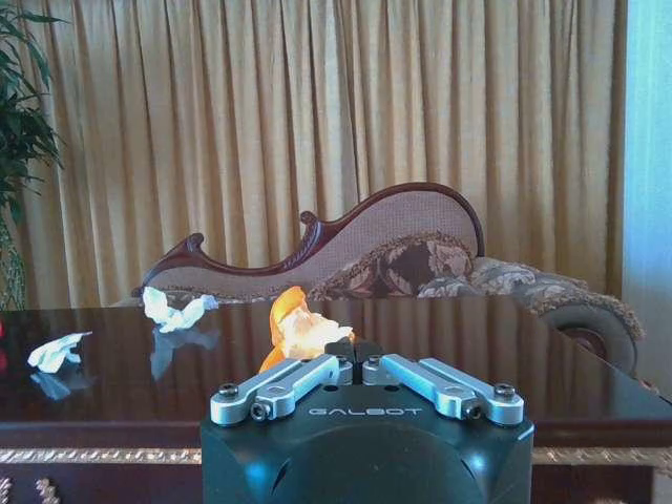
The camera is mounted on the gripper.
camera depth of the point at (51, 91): 2.5 m
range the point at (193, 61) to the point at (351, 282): 1.7 m
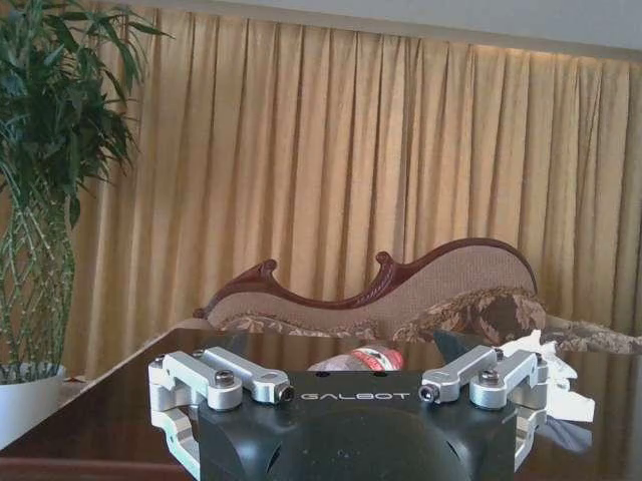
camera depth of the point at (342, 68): 2.5 m
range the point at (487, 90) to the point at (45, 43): 2.5 m
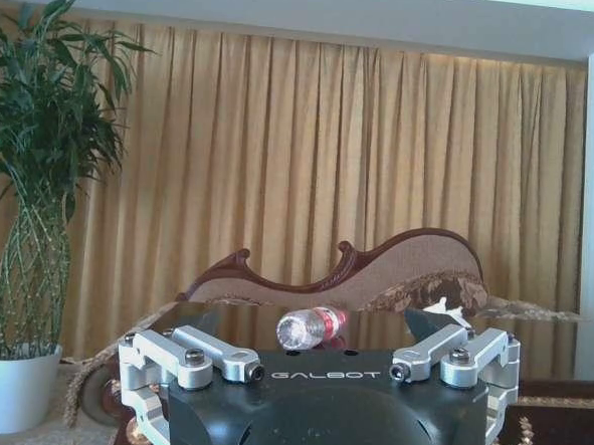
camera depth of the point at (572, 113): 3.0 m
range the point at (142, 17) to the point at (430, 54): 2.1 m
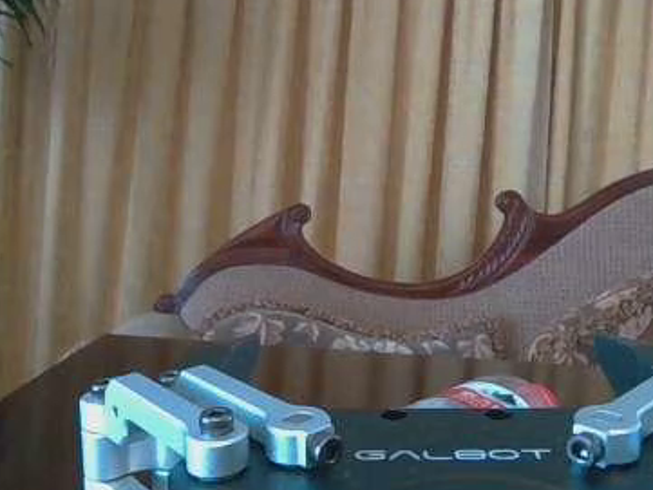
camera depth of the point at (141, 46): 2.4 m
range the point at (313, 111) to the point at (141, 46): 0.6 m
